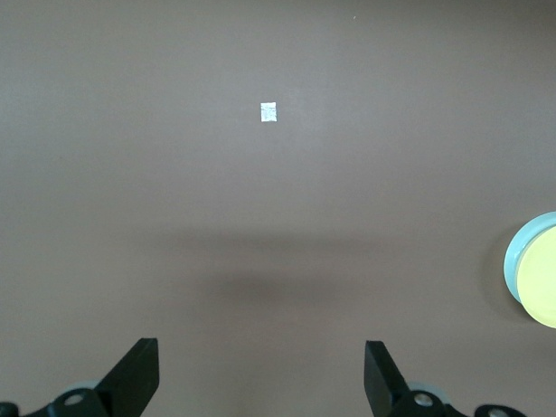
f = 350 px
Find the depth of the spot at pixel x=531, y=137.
557 mm.
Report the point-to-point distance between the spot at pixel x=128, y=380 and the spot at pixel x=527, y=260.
632 mm.
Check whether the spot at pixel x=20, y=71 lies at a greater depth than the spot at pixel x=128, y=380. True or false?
True.
